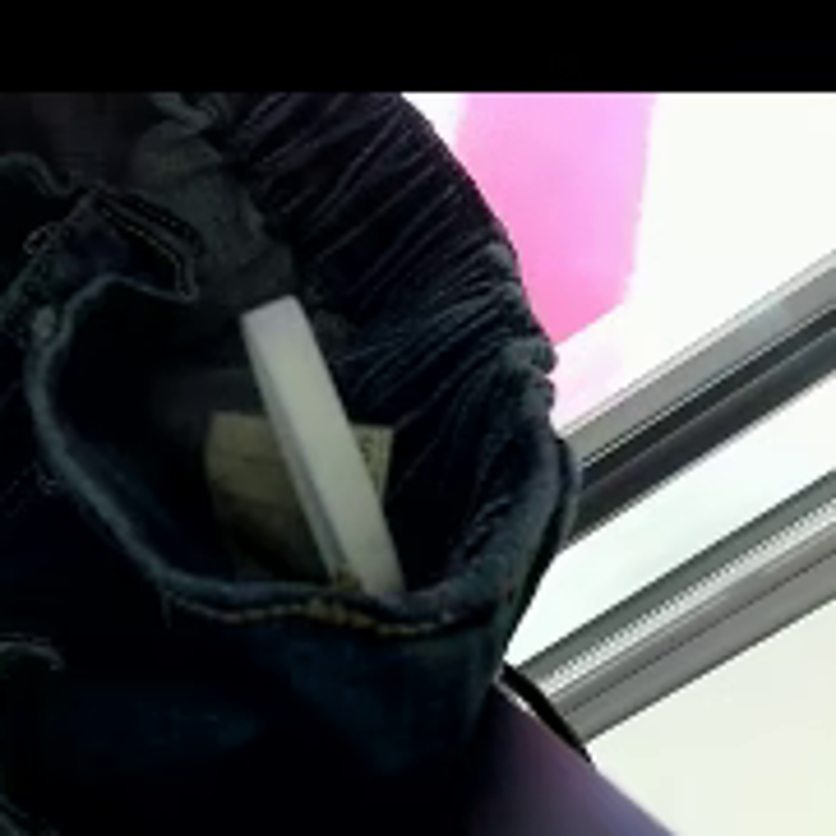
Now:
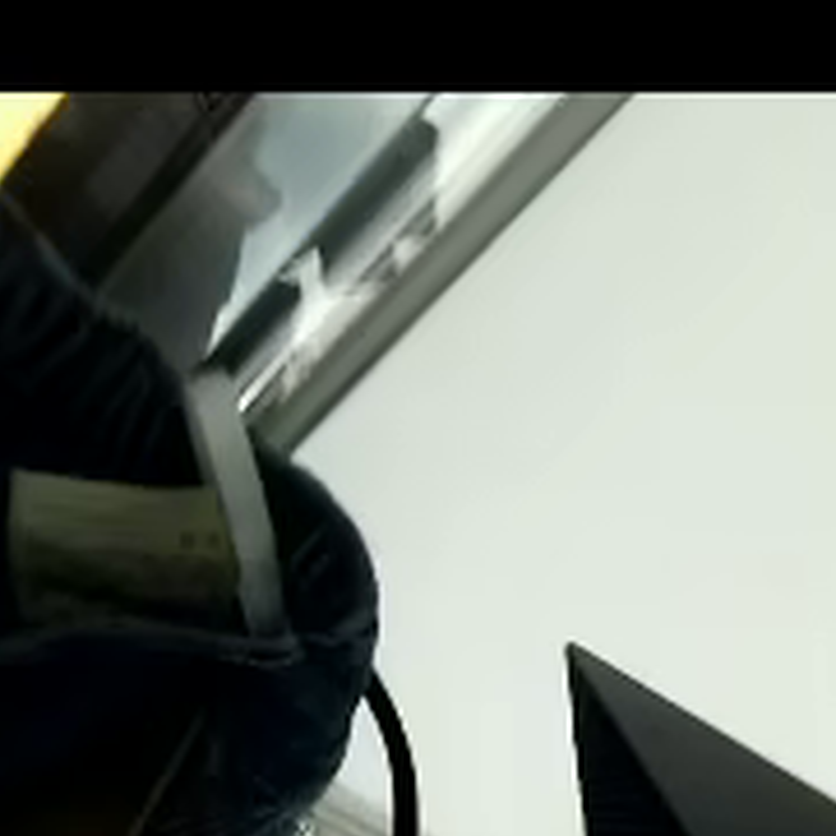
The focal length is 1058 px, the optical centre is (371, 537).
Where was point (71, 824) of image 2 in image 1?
on the gripper
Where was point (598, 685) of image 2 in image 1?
on the gripper
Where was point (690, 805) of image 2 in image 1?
on the gripper
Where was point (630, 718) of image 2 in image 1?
on the gripper
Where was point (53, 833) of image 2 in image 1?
on the gripper
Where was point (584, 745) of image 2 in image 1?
on the gripper
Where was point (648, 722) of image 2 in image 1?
on the gripper
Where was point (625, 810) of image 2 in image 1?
on the gripper
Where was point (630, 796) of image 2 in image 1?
on the gripper
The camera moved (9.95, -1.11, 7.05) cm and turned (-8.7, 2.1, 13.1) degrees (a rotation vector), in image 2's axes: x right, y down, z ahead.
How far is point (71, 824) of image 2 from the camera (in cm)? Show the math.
Match in image 1: it moves with the camera, so can't triangulate
Depth by eye ≈ 10.7 cm
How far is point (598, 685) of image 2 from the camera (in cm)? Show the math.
Match in image 1: it moves with the camera, so can't triangulate
Depth by eye ≈ 14.9 cm
